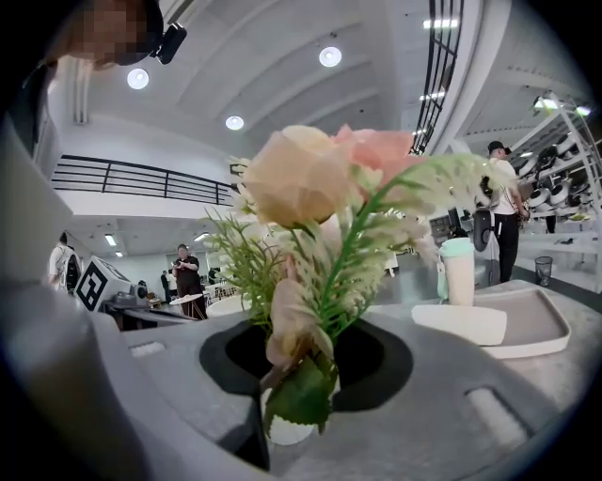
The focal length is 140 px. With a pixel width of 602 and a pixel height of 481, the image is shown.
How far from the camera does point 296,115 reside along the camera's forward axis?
4.553 metres

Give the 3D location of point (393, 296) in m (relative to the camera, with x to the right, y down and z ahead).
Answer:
(1.451, 0.985, 1.993)

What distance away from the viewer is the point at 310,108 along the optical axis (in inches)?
171.23

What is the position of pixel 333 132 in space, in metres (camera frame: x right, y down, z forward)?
(1.348, -4.774, 5.689)

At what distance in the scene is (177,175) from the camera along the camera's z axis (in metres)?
2.814

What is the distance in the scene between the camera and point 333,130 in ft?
18.192

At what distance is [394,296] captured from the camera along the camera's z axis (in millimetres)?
1985

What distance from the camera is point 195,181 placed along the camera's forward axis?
3287mm

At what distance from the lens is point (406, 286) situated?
7.187 feet

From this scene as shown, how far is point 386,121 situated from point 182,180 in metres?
7.959

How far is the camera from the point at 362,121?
512.3 cm

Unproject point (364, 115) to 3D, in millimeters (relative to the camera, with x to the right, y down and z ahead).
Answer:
(2573, -5180, 4737)

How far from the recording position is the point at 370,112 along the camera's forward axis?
455.1 centimetres
